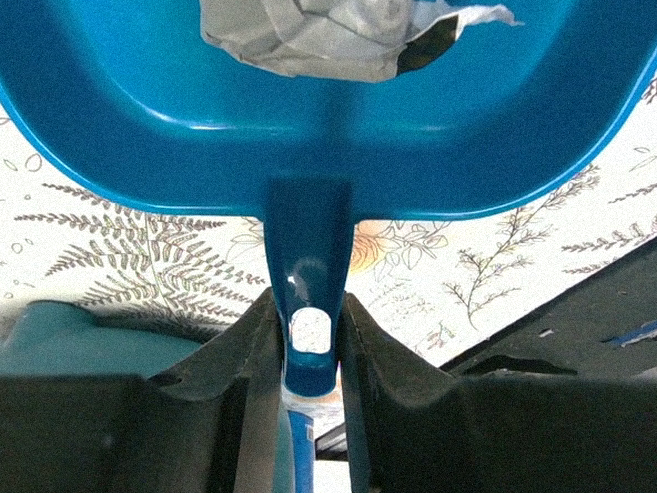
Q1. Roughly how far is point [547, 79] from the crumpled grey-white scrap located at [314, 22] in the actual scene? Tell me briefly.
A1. Estimated: 55 mm.

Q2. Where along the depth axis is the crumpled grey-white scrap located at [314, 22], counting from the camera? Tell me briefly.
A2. Roughly 78 mm.

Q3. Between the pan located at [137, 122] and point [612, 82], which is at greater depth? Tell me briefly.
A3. The pan located at [137, 122] is farther.

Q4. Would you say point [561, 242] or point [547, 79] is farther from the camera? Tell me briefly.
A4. Point [561, 242] is more distant.

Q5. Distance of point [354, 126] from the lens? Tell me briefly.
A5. Somewhere near 113 mm.

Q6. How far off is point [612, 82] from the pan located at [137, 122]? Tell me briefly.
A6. Straight line: 103 mm.

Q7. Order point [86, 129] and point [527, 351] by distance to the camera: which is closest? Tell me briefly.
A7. The closer one is point [86, 129].

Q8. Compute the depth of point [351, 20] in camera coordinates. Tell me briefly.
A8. Estimated at 78 mm.

